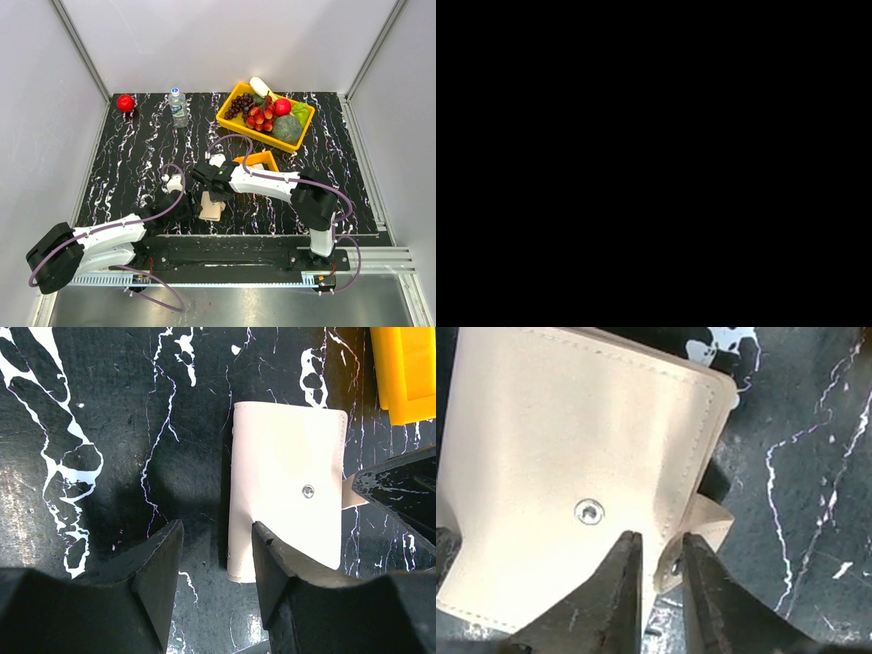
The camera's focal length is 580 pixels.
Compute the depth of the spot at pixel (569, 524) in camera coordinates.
Measured from the camera, the spot at pixel (569, 524) is 6.9 in away.
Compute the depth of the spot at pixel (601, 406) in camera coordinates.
Measured from the camera, the spot at pixel (601, 406) is 6.2 in away.
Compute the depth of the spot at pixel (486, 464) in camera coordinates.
Measured from the camera, the spot at pixel (486, 464) is 6.7 in away.
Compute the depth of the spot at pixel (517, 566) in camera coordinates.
Measured from the camera, the spot at pixel (517, 566) is 7.3 in away.
